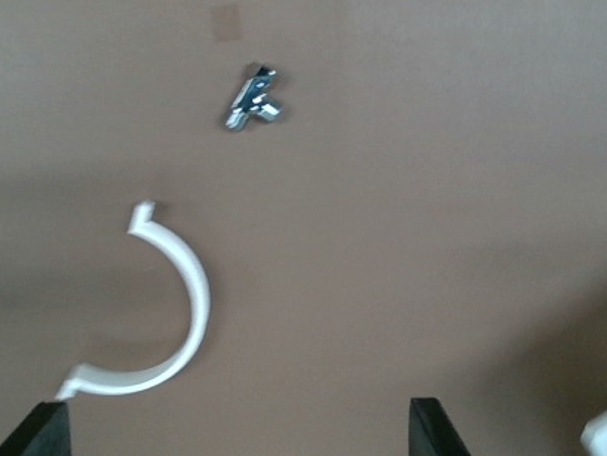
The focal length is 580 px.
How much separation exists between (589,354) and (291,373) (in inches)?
11.26

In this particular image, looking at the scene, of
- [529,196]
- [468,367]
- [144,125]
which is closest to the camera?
[144,125]

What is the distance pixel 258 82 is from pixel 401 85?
0.12m

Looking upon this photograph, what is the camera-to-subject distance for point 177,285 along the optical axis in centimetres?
52.4

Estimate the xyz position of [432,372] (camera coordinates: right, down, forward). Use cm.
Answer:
(12.2, 13.6, 56.0)

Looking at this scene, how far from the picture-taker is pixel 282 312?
1.761 ft

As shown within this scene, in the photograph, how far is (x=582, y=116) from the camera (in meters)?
0.51

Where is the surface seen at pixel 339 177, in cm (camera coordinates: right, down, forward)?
(3.1, -4.5, 51.0)

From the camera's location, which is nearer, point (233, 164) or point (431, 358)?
point (233, 164)

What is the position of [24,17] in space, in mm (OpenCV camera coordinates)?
(-234, -176, 460)

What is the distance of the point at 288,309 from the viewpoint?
1.759 feet

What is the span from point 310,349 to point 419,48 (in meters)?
0.29

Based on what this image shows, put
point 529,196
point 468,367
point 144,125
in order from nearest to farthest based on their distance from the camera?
point 144,125, point 529,196, point 468,367

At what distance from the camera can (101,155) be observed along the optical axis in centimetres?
49.2

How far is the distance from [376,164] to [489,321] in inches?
7.31

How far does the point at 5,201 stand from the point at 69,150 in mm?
74

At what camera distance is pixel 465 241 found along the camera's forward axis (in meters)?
0.53

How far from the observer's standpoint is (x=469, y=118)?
506 millimetres

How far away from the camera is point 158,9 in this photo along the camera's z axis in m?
0.47

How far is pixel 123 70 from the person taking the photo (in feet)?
1.56

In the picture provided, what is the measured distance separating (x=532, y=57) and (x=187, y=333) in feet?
1.29

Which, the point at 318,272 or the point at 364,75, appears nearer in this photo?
the point at 364,75

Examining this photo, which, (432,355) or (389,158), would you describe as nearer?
(389,158)
